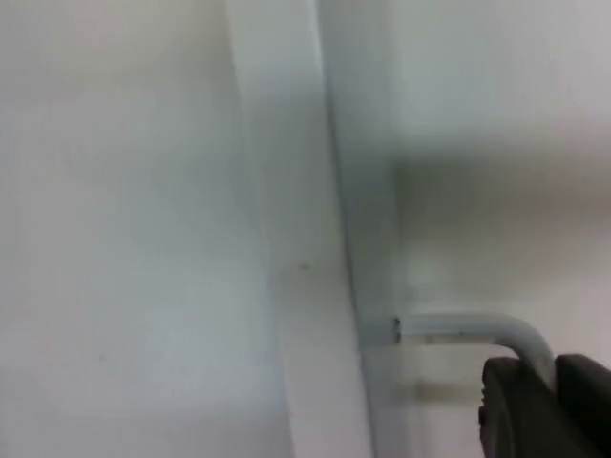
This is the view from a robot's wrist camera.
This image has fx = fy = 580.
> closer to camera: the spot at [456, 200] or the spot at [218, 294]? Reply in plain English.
The spot at [456, 200] is closest.
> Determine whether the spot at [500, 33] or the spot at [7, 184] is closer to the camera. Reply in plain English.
That's the spot at [500, 33].
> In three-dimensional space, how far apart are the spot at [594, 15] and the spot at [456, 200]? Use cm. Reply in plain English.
4.9 cm
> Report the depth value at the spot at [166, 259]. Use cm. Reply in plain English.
I'd say 17.4 cm.
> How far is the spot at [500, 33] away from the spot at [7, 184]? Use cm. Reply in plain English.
roughly 14.8 cm
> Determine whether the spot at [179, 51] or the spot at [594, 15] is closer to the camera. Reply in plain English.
the spot at [594, 15]
